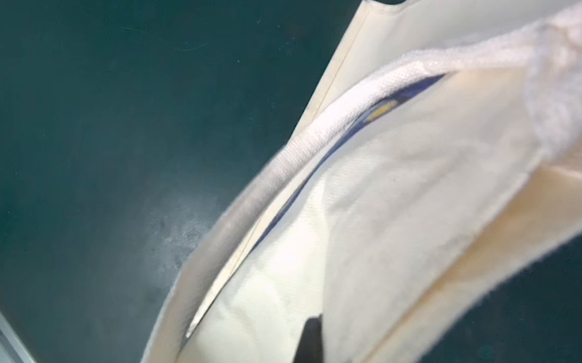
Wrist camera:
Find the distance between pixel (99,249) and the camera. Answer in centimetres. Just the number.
39.2

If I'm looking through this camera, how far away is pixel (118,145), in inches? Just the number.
15.3

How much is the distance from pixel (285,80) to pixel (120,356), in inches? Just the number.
12.4

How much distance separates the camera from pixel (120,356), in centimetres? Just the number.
38.6

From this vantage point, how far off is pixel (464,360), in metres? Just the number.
0.320

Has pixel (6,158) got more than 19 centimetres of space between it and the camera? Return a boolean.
true

